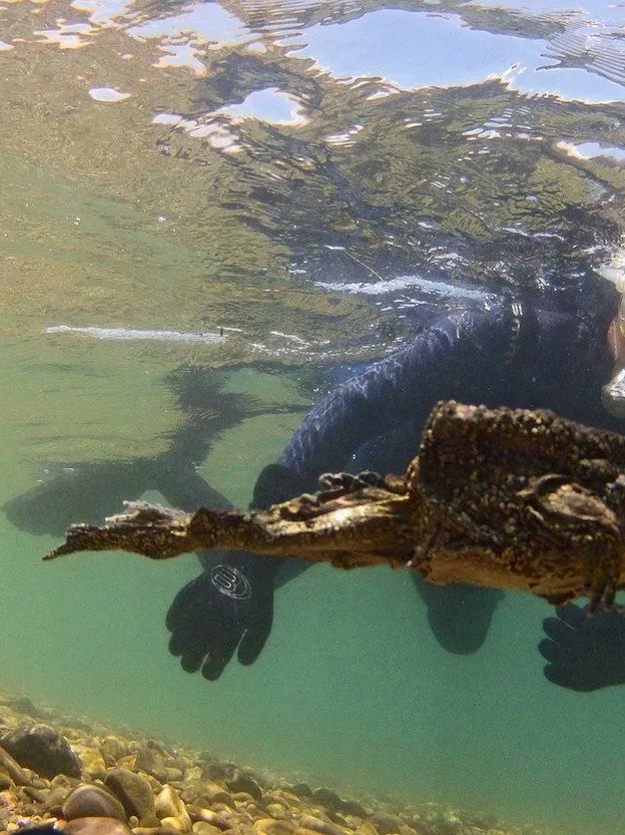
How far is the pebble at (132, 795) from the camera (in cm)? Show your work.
Endpoints: (114, 767), (154, 820)
Actual size ≈ 31.4 cm
Size in pixels = √((154 - 114)² + (820 - 767)²) = 66 px
Focal length ≈ 680 px
Depth = focal length · actual size / size in pixels = 680 · 31.4 / 66 = 323.5 cm
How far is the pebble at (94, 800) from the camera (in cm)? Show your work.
Endpoints: (61, 810), (125, 810)
Actual size ≈ 26.6 cm
Size in pixels = 125 - 61 = 64 px
Depth = focal length · actual size / size in pixels = 680 · 26.6 / 64 = 282.6 cm
